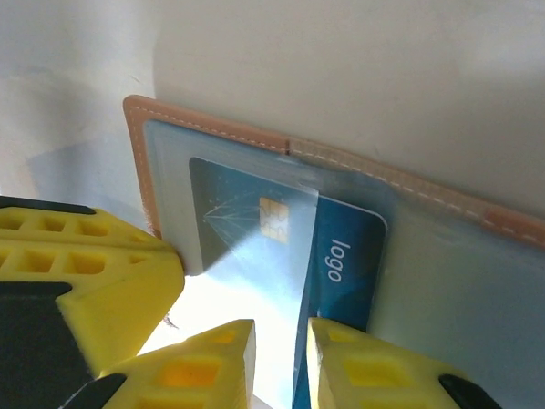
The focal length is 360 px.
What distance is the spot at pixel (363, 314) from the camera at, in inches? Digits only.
3.4

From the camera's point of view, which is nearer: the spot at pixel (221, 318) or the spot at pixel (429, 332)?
spot at pixel (429, 332)

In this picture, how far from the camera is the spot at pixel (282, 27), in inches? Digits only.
3.0

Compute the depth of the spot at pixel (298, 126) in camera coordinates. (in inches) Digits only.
3.3

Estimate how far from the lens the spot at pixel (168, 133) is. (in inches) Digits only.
4.0

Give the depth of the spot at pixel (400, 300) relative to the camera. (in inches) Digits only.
3.1

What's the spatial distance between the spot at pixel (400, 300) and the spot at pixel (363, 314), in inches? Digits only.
0.5

